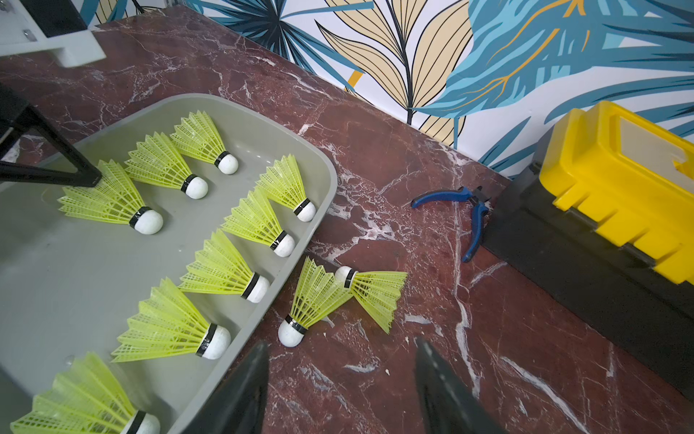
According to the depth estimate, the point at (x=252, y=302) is 26cm from the camera.
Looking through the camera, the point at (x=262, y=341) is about 25cm away.
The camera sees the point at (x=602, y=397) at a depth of 29cm.
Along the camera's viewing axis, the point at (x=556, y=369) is 30cm out.
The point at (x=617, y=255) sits 25cm from the camera.
